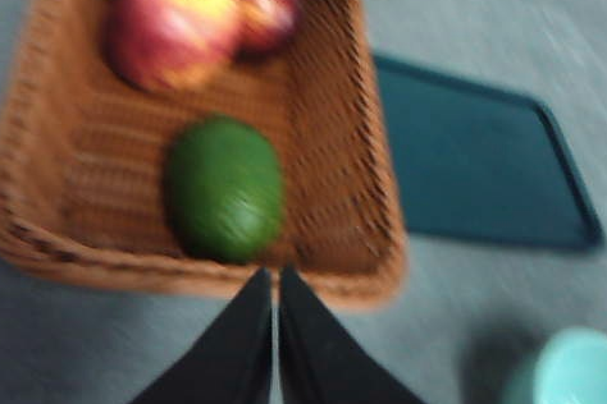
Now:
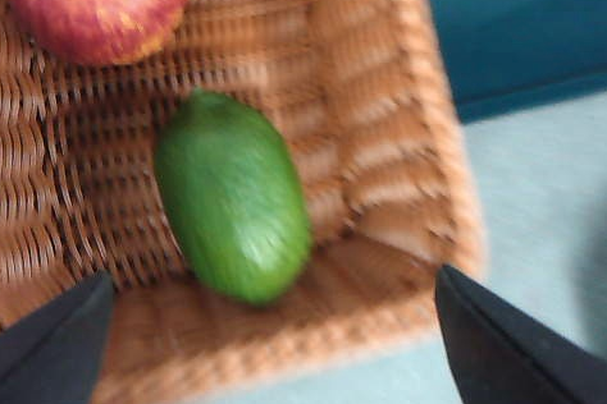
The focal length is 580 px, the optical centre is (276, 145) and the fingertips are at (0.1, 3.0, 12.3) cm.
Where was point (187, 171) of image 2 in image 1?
[209, 142]
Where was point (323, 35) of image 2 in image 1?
[300, 130]
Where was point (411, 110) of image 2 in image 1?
[364, 170]
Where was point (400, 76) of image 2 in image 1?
[357, 149]
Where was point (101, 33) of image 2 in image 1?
[177, 41]
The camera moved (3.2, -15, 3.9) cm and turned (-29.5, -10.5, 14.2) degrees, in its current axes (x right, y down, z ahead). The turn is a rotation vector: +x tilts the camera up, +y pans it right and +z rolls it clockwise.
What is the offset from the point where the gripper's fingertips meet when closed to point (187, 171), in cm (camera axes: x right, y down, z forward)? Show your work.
In image 1: (209, 142)
Lens distortion: small
With the camera's turn undone = (209, 142) rotated by (29.5, 10.5, -14.2) degrees = (275, -178)
Shift in y = -178 - 171 = -349 px
Pixels from centre = -178 - 145 = -323 px
Depth = (focal length * move down - pixels from centre * move ahead) / shift = (580 * (-15) - (-323) * 3.9) / (-349) = (-8700 - (-1259.7)) / (-349) = -7440.3 / (-349) = 21.3 cm
Right of the camera = (x - centre x) * depth / focal length = (187 - 276) * 21.3 / 580 = -3.3 cm
Down from the camera = (y - centre y) * depth / focal length = (171 - 145) * 21.3 / 580 = 1.0 cm
Offset = (right, down, depth) - fingertips = (-3.3, 1.0, 21.3) - (0.1, 3.0, 12.3) = (-3.4, -2.0, 9.0) cm
If I closed now, would that point be between the fingertips? no
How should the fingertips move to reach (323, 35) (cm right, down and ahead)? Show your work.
In image 1: (300, 130)
Lens distortion: small
With the camera's turn undone = (300, 130) rotated by (29.5, 10.5, -14.2) degrees = (375, -228)
Shift in y = -228 - 35 = -263 px
Pixels from centre = -228 - 145 = -373 px
Depth = (focal length * move down - pixels from centre * move ahead) / shift = (580 * (-15) - (-373) * 3.9) / (-263) = (-8700 - (-1454.7)) / (-263) = -7245.3 / (-263) = 27.5 cm
Right of the camera = (x - centre x) * depth / focal length = (323 - 276) * 27.5 / 580 = 2.2 cm
Down from the camera = (y - centre y) * depth / focal length = (35 - 145) * 27.5 / 580 = -5.2 cm
Offset = (right, down, depth) - fingertips = (2.2, -5.2, 27.5) - (0.1, 3.0, 12.3) = (2.1, -8.2, 15.2) cm
If I closed now, would that point be between the fingertips? no
